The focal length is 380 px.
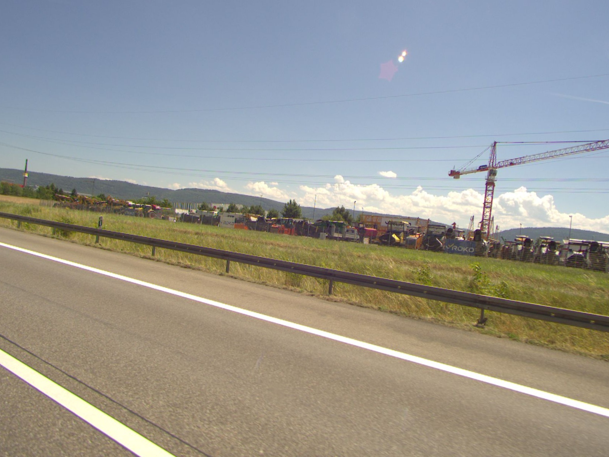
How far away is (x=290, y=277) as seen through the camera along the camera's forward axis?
13.5 metres

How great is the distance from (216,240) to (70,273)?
33.6 ft

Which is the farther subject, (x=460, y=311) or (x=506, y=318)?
(x=460, y=311)

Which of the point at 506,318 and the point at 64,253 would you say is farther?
the point at 64,253

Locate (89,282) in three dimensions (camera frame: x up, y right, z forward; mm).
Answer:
(-1115, -4588, 8047)

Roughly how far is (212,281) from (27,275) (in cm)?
426

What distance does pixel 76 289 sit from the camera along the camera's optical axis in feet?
23.7

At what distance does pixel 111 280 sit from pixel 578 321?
10.1 m

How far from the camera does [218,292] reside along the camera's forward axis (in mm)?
8827

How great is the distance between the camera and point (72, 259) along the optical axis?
37.7 feet

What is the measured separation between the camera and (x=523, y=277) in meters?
14.9

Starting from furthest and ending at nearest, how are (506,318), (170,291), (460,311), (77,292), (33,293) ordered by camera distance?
(460,311) → (506,318) → (170,291) → (77,292) → (33,293)

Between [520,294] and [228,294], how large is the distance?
8.81 metres

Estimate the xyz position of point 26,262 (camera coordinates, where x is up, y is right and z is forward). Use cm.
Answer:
(-84, -719, 976)

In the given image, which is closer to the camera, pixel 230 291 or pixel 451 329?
pixel 451 329

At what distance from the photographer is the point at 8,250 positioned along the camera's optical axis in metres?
11.6

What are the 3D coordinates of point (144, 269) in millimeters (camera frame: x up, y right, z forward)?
(-1181, -4783, 11282)

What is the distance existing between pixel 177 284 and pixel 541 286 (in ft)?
37.2

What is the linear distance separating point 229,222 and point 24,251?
52604 mm

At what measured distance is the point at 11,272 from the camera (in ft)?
26.4

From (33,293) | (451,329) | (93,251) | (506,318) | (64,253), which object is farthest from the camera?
(93,251)

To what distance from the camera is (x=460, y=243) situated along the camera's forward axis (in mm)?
44727

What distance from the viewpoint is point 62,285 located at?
7.49 meters
